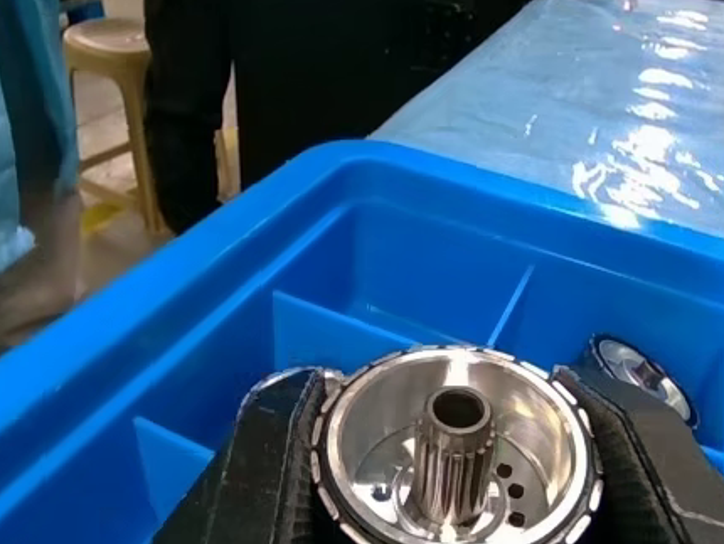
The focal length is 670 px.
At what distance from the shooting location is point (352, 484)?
0.08 metres

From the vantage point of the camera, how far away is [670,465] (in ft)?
0.22

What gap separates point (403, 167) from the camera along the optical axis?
195mm

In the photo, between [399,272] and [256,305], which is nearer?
[256,305]

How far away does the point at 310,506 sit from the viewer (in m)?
0.07

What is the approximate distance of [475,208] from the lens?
0.624 ft

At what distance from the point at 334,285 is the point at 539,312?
2.36 inches

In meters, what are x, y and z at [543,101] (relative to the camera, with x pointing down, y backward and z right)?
(-0.106, -0.421, 0.114)

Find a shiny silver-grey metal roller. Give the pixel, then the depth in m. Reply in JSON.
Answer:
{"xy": [458, 497], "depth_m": 0.073}

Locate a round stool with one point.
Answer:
(117, 49)

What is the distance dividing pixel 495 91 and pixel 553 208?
26.7cm

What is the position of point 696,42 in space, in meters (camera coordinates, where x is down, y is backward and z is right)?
(-0.205, -0.602, 0.300)

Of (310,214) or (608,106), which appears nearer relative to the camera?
(310,214)

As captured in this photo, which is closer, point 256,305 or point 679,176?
point 256,305

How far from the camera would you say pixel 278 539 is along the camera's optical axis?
0.06 meters

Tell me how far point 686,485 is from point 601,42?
22.46 inches

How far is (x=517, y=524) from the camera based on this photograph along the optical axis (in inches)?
3.01

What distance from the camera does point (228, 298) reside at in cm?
15.5
